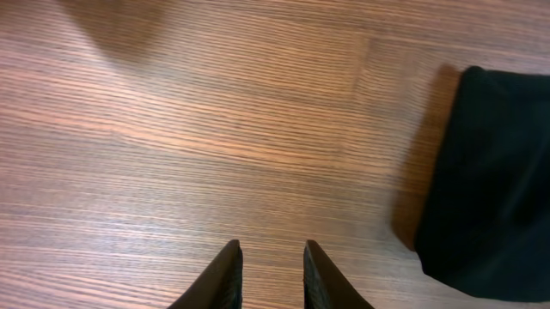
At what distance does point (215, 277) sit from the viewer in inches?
2.65

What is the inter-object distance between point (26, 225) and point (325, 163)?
23.5cm

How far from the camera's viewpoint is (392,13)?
0.182 meters

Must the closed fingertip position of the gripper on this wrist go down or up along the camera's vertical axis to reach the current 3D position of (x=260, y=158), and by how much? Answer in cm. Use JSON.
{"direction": "up", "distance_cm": 3.2}

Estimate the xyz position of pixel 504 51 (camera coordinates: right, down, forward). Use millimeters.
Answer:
(157, -72, 189)

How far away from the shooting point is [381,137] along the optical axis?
203mm

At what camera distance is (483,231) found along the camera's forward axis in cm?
19.0

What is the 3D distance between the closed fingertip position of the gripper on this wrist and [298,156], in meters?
0.116

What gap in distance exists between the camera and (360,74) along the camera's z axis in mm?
191

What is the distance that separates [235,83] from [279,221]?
10.9cm

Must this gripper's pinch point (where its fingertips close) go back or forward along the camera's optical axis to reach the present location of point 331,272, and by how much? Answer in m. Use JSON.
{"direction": "back", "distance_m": 0.026}

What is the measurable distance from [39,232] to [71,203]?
0.125 ft

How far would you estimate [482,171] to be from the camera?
18.8 cm

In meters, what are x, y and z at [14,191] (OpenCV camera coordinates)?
(-0.196, 0.027, 0.207)

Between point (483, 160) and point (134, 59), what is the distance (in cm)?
24.5

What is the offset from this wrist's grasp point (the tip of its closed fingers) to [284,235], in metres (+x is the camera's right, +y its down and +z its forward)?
(0.008, 0.030, 0.125)

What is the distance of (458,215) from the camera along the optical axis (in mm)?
198

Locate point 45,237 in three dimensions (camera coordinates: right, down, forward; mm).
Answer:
(-180, 64, 217)

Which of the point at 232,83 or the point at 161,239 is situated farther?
the point at 161,239

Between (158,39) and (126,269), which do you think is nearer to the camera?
(158,39)

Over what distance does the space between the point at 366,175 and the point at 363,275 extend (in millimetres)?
87

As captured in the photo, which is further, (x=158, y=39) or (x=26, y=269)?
(x=26, y=269)

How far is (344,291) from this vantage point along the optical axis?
61mm

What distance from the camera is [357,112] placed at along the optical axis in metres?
0.198

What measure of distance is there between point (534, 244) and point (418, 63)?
0.476ft
